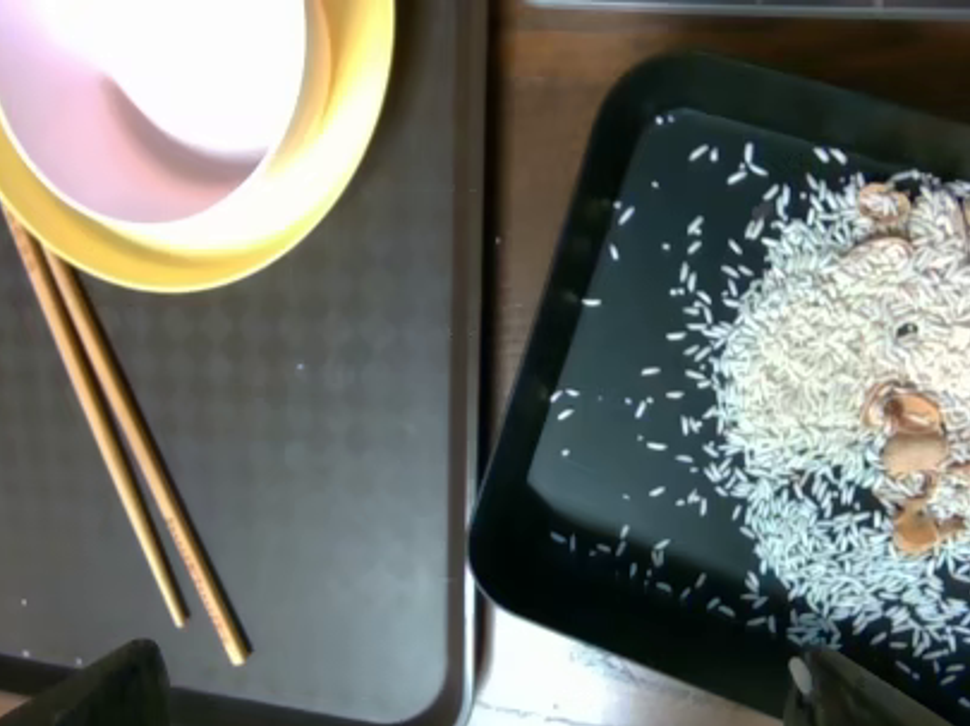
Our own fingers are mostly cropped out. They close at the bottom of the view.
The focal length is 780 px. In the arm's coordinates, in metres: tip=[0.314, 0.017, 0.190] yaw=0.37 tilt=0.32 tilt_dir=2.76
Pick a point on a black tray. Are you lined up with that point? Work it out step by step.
Black tray: at (693, 99)
Spot straight below the gripper: (600, 412)
Offset right in the image ≈ 0.026 m
Offset up in the image ≈ 0.106 m
Image right, in the arm's axes = (cos(yaw), sin(yaw)) = (cos(0.37), sin(0.37)) = (0.932, 0.362)
Image up, in the arm's axes = (-sin(yaw), cos(yaw)) = (-0.362, 0.932)
Move = offset right · image right + offset up · image up = 0.026 · (0.932, 0.362) + 0.106 · (-0.362, 0.932) = (-0.014, 0.108) m
Target = tip + move = (0.314, 0.017) + (-0.014, 0.108) = (0.300, 0.125) m
Length of the move = √((-0.014)² + 0.108²) = 0.109 m
Lined up (within 0.02 m)? 0.109 ≥ 0.02, so no
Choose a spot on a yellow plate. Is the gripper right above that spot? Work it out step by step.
Yellow plate: at (132, 264)
Spot straight below the gripper: (600, 412)
Offset right in the image ≈ -0.183 m
Offset up in the image ≈ 0.052 m
Image right, in the arm's axes = (cos(yaw), sin(yaw)) = (cos(0.37), sin(0.37)) = (0.932, 0.362)
Image up, in the arm's axes = (-sin(yaw), cos(yaw)) = (-0.362, 0.932)
Move = offset right · image right + offset up · image up = -0.183 · (0.932, 0.362) + 0.052 · (-0.362, 0.932) = (-0.189, -0.018) m
Target = tip + move = (0.314, 0.017) + (-0.189, -0.018) = (0.125, -0.001) m
Length of the move = √((-0.189)² + (-0.018)²) = 0.190 m
Lined up (within 0.02 m)? 0.190 ≥ 0.02, so no
